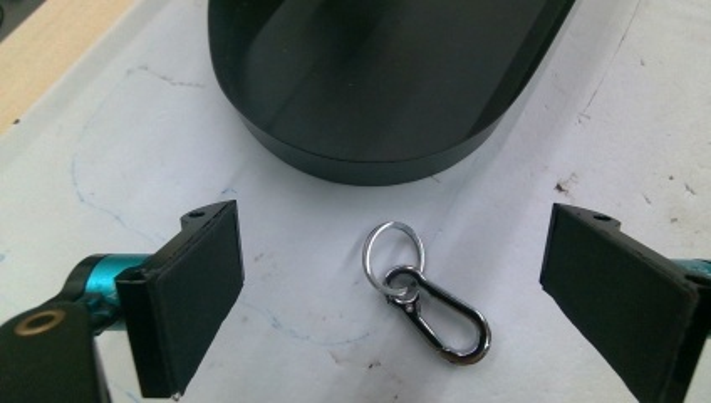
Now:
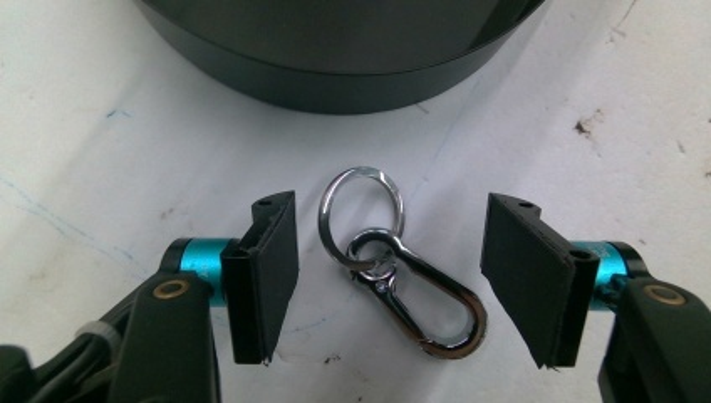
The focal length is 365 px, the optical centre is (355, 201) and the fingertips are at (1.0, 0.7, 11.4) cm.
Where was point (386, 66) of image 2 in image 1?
[409, 151]
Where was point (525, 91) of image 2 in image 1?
[513, 163]
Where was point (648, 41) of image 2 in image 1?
[609, 120]
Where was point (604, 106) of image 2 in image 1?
[578, 171]
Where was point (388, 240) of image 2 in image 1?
[413, 273]
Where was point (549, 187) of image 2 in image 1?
[537, 233]
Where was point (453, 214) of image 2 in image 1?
[463, 255]
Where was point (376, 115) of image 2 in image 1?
[402, 185]
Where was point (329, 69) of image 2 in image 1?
[368, 156]
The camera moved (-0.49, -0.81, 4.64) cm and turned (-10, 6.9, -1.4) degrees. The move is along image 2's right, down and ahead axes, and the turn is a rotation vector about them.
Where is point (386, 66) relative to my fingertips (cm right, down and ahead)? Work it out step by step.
Same point in image 1: (409, 151)
Lens distortion: small
Corrected for the turn = (409, 151) rotated by (10, -6.9, 1.4) degrees = (368, 86)
Shift in y = 86 - 66 = 20 px
Pixels from centre = 86 - 201 = -115 px
Depth = (focal length * move down - pixels from centre * move ahead) / shift = (365 * (-0.81) - (-115) * 4.64) / 20 = (-295.65 - (-533.6)) / 20 = 237.95 / 20 = 11.9 cm
Right of the camera = (x - centre x) * depth / focal length = (386 - 355) * 11.9 / 365 = 1.0 cm
Down from the camera = (y - centre y) * depth / focal length = (66 - 201) * 11.9 / 365 = -4.4 cm
Offset = (right, down, depth) - fingertips = (1.0, -4.4, 11.9) - (1.0, 0.7, 11.4) = (0.0, -5.1, 0.5) cm
Between the fingers? no
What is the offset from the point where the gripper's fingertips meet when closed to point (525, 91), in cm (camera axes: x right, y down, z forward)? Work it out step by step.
Same point in image 1: (513, 163)
Lens distortion: small
Corrected for the turn = (513, 163) rotated by (10, -6.9, 1.4) degrees = (469, 103)
Shift in x = 469 - 525 = -56 px
Pixels from centre = 469 - 355 = 114 px
Depth = (focal length * move right - pixels from centre * move ahead) / shift = (365 * (-0.49) - 114 * 4.64) / (-56) = (-178.85 - 528.96) / (-56) = -707.81 / (-56) = 12.6 cm
Right of the camera = (x - centre x) * depth / focal length = (525 - 355) * 12.6 / 365 = 5.9 cm
Down from the camera = (y - centre y) * depth / focal length = (91 - 201) * 12.6 / 365 = -3.8 cm
Offset = (right, down, depth) - fingertips = (5.9, -3.8, 12.6) - (1.0, 0.7, 11.4) = (4.9, -4.5, 1.2) cm
Between the fingers? no
